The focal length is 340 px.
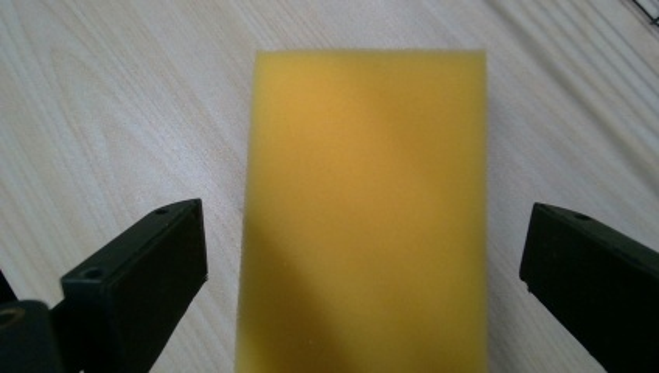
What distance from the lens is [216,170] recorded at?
0.133 metres

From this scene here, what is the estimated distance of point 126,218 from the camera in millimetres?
135

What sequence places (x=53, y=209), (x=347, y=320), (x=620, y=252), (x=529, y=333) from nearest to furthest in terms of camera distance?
(x=620, y=252) < (x=347, y=320) < (x=529, y=333) < (x=53, y=209)

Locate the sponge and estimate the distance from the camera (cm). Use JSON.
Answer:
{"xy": [366, 210], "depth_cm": 9.4}

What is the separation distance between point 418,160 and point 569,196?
6.6 cm

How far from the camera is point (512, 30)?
126 mm

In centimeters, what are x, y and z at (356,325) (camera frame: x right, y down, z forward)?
(0.8, 3.8, 9.2)

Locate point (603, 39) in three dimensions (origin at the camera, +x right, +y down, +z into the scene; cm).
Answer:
(10.0, -5.3, 12.2)

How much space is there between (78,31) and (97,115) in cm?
3.9

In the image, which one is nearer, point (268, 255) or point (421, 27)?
point (268, 255)

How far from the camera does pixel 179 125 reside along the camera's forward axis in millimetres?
136

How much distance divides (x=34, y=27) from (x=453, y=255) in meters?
0.192

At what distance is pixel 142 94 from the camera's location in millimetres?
138

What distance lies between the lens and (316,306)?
9.3 centimetres

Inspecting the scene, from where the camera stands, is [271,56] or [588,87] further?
[588,87]

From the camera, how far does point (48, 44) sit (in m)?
0.145

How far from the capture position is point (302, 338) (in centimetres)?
9.3

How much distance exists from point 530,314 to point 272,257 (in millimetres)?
93
